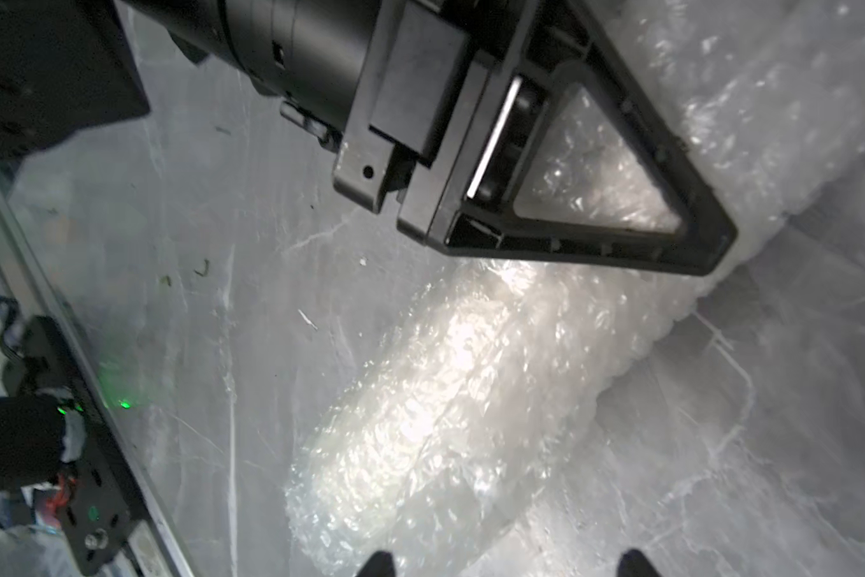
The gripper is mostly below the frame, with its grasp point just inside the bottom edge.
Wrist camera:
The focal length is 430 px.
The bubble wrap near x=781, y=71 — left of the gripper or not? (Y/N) N
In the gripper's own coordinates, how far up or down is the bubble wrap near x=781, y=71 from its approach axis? The TCP, moving up or down in the gripper frame to center on the bubble wrap near x=781, y=71, needs to go 9.4 cm up.
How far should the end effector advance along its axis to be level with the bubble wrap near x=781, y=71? Ignoring sideways offset, the bubble wrap near x=781, y=71 is ahead of the fingertips along the gripper's pointing direction by 6.0 cm.
